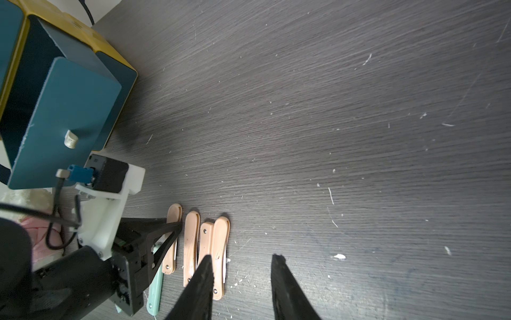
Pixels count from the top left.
Question: In this image, is the tabletop peach knife at pixel 174,214 less than 30 cm from the tips of the fingers?
Answer: Yes.

